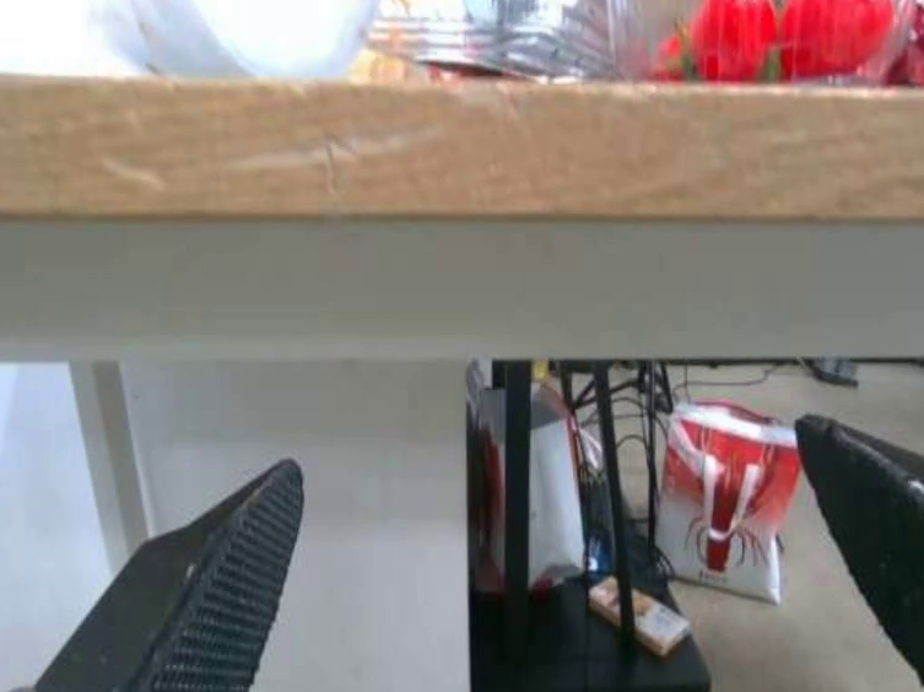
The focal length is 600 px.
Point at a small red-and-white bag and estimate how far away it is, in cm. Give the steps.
Location: (723, 509)
Edges: (659, 488), (788, 508)
Size in pixels = √((788 − 659)² + (508 − 488)²) = 131 px
Actual size ≈ 27.1 cm
Distance = focal length × actual size / size in pixels = 600 × 27.1 / 131 = 124.1 cm
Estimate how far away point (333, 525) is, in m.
0.835
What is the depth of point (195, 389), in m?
0.777
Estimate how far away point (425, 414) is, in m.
0.806
